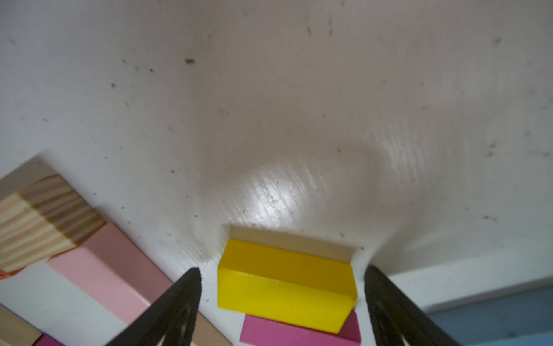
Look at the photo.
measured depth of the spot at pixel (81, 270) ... 95 mm
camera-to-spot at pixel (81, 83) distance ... 68 mm
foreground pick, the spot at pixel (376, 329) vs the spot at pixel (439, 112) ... The spot at pixel (439, 112)
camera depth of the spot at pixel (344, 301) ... 83 mm
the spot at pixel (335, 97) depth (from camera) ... 64 mm
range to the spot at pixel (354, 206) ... 81 mm
